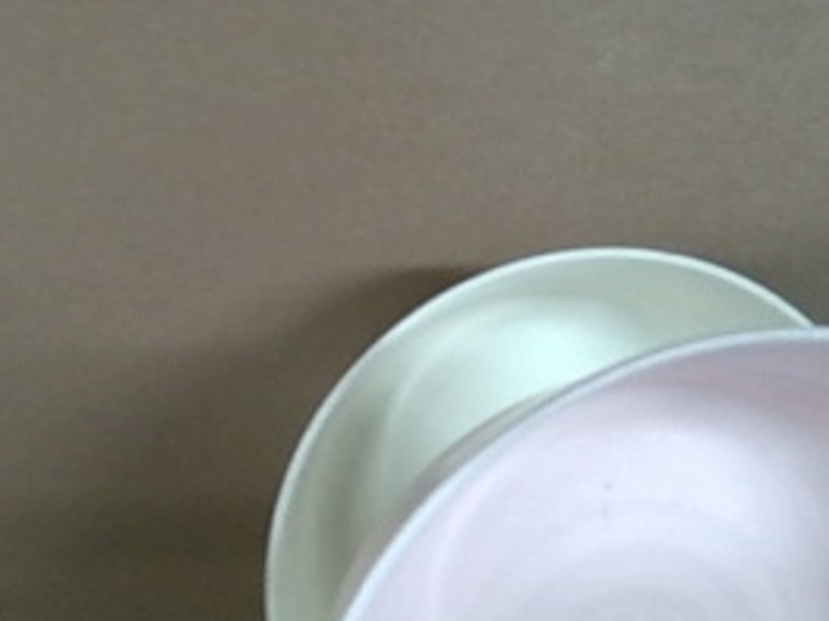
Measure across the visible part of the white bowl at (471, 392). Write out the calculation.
Actual size ≈ 10.2 cm
Edge pixels: (266, 577), (690, 259)
Size in pixels = sqrt((690 - 266)^2 + (577 - 259)^2) = 530 px
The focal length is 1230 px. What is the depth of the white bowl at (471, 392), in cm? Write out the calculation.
Depth = focal length * actual size / size in pixels = 1230 * 10.2 / 530 = 23.7 cm
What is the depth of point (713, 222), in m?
0.258
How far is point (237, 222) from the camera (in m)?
0.246
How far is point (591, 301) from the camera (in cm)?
23.6
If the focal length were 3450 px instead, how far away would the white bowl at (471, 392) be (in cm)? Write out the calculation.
Depth = focal length * actual size / size in pixels = 3450 * 10.2 / 530 = 66.4 cm
